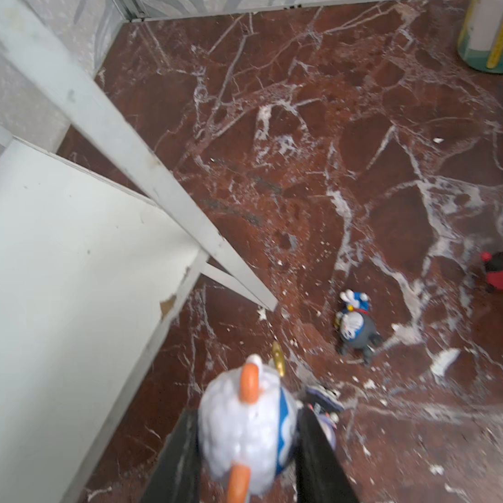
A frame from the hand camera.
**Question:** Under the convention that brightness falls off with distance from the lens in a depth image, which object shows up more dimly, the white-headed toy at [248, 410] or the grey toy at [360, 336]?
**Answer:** The grey toy

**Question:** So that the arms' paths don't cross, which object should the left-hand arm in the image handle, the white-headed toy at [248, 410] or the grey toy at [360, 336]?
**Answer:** The white-headed toy

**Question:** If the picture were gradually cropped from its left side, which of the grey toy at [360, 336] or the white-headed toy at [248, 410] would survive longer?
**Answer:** The grey toy

